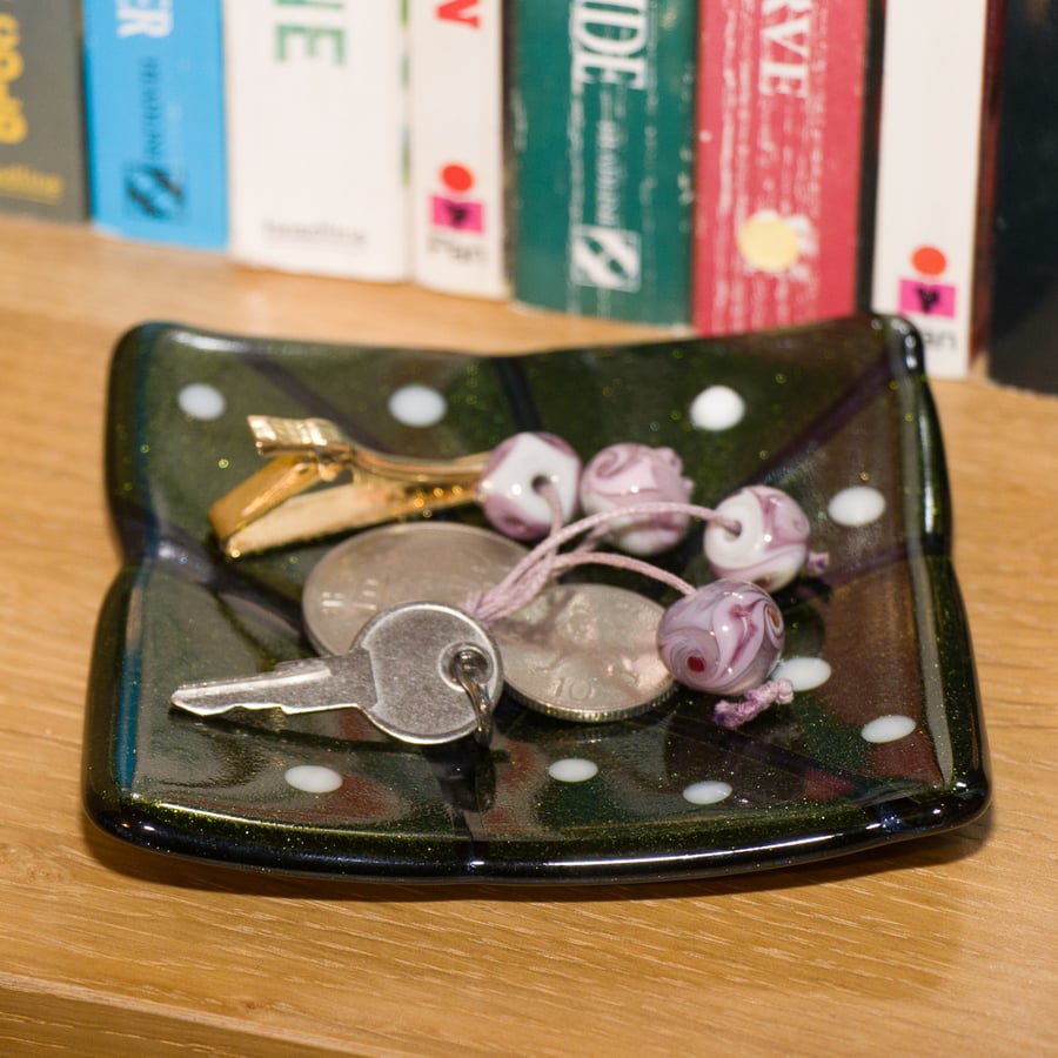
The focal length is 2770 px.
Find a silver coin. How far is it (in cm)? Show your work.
Location: (400, 574)
Endpoints: (301, 607), (517, 543)
Span in the image = √((517 - 301)² + (607 - 543)²) = 225 px
Actual span ≈ 3.2 cm
Depth = focal length · actual span / span in the image = 2770 · 3.2 / 225 = 39.4 cm
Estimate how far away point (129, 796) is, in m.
0.35
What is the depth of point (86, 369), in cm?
47.6
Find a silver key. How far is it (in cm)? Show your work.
Location: (381, 677)
Endpoints: (172, 696), (501, 668)
Span in the image = √((501 - 172)² + (696 - 668)²) = 330 px
Actual span ≈ 4.4 cm
Depth = focal length · actual span / span in the image = 2770 · 4.4 / 330 = 36.9 cm
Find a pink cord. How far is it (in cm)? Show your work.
Location: (554, 562)
Endpoints: (464, 604), (714, 510)
Span in the image = √((714 - 464)² + (604 - 510)²) = 267 px
Actual span ≈ 3.7 cm
Depth = focal length · actual span / span in the image = 2770 · 3.7 / 267 = 38.4 cm
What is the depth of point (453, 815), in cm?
35.0
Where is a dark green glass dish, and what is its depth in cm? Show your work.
Location: (515, 796)
Endpoints: (99, 627), (959, 613)
Span in the image = √((959 - 99)² + (627 - 613)²) = 860 px
Actual span ≈ 11.7 cm
Depth = focal length · actual span / span in the image = 2770 · 11.7 / 860 = 37.7 cm
